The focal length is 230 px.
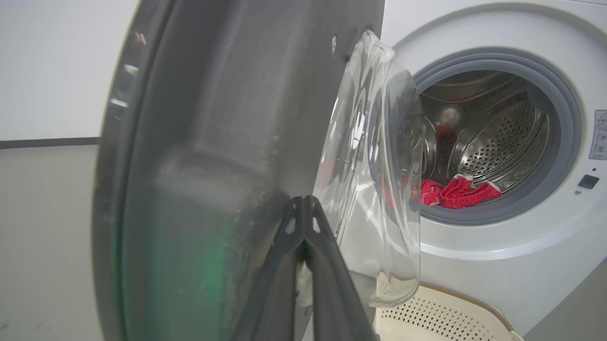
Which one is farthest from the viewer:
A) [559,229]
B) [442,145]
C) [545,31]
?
[442,145]

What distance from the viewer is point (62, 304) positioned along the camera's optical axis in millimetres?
485

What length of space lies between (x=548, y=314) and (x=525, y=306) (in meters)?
0.05

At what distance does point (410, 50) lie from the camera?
39.7 centimetres

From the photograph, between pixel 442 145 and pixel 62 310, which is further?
pixel 442 145

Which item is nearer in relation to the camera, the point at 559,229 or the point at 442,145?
the point at 559,229

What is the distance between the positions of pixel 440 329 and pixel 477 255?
22.2cm

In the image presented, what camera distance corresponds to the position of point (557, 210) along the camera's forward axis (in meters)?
0.40

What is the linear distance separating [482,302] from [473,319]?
0.05 meters

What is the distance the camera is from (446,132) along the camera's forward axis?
2.403ft

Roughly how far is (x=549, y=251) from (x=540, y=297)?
0.395 feet

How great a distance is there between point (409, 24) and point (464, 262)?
19.36 inches

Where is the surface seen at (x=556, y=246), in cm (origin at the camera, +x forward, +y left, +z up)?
(40.0, -46.9, -15.0)

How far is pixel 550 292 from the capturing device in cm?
43.4

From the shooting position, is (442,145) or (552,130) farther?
(442,145)

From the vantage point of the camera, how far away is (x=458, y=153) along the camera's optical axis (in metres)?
0.73

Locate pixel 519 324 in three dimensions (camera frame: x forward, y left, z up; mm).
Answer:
(488, -486, -359)

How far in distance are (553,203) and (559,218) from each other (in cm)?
3.3

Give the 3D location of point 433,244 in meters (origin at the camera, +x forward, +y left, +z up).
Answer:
(0.520, -0.295, -0.180)

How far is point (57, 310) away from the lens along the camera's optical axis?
0.48m

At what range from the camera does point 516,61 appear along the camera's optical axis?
0.34 meters

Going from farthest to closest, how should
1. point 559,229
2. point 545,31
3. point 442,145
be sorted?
point 442,145
point 559,229
point 545,31

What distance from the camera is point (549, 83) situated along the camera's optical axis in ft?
1.10
